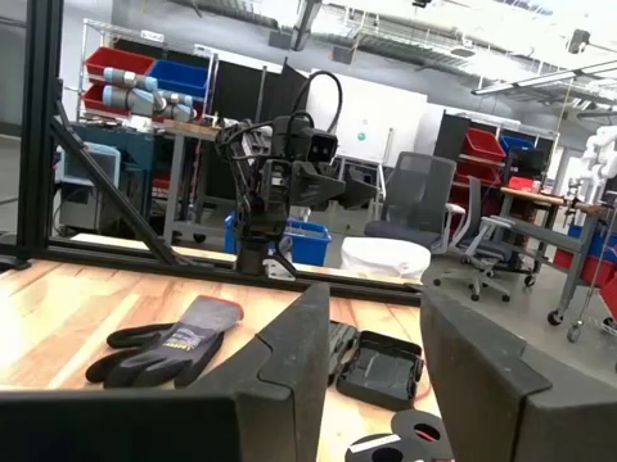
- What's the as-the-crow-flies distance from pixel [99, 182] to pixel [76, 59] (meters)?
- Looks like 4.314 meters.
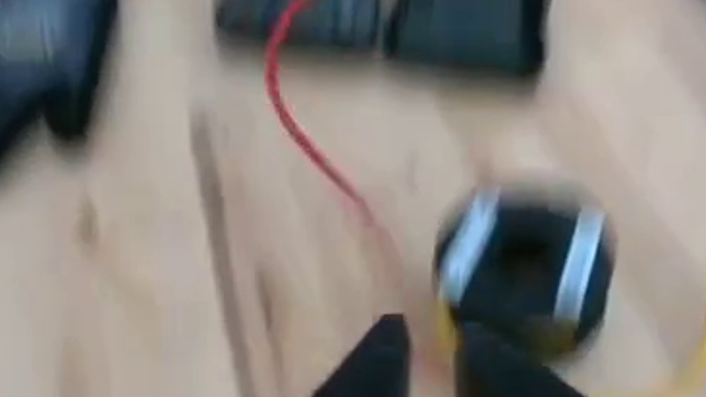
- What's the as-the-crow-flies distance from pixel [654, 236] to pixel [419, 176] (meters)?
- Looks like 0.118 meters.
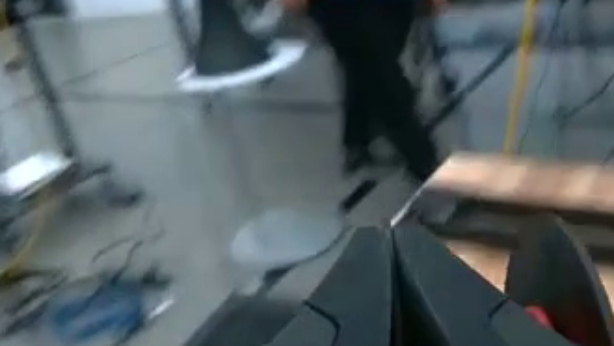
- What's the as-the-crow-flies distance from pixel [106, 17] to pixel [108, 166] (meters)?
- Looks like 2.434 meters.
